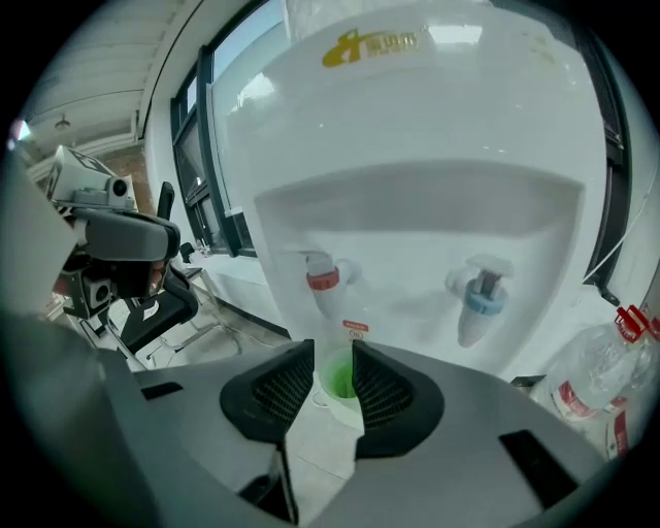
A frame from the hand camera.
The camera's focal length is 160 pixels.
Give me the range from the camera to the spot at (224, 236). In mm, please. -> 1209
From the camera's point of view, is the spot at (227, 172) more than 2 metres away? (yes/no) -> no
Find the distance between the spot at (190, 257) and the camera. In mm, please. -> 1426
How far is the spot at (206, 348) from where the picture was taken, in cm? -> 83.9
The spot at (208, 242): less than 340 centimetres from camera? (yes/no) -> yes
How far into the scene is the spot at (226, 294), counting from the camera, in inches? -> 42.8
